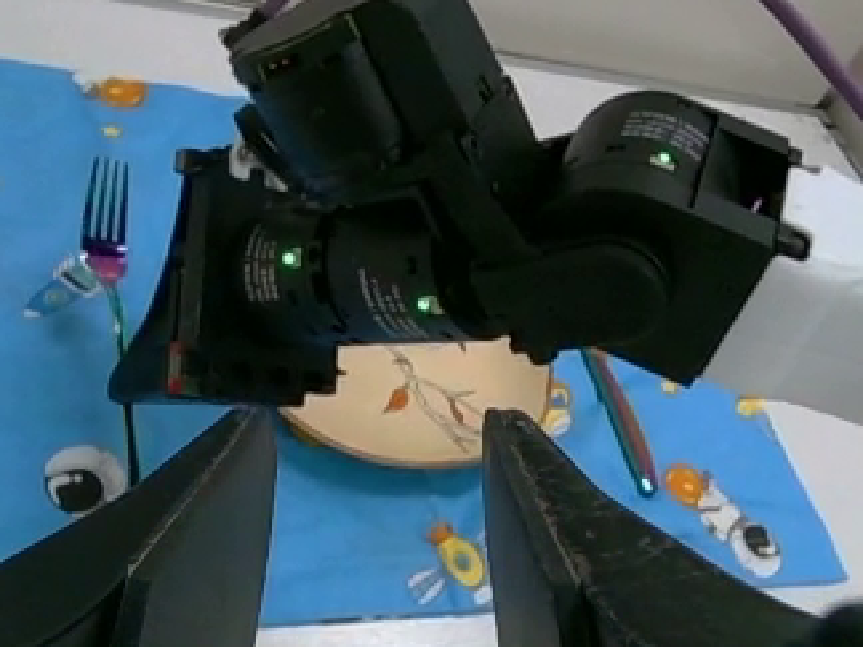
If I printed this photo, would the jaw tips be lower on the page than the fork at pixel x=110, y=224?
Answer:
Yes
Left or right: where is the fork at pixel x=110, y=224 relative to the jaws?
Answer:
Left
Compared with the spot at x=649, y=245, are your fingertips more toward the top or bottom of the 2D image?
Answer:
Bottom
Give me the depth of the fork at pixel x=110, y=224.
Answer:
Approx. 56.0cm
